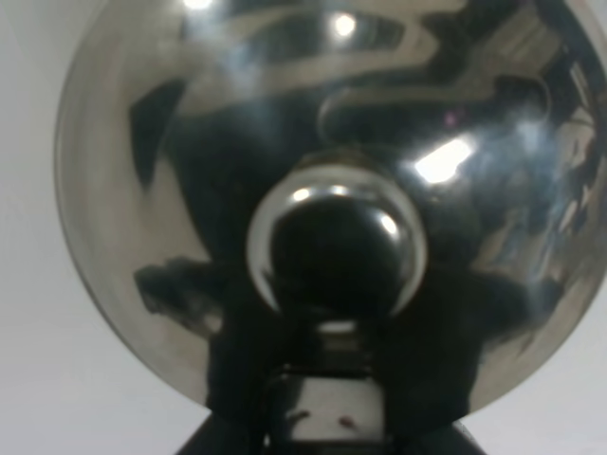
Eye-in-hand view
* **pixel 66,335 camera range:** 0.28m
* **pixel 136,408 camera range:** 0.28m
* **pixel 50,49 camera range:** 0.26m
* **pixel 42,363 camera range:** 0.29m
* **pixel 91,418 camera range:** 0.29m
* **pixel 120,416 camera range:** 0.29m
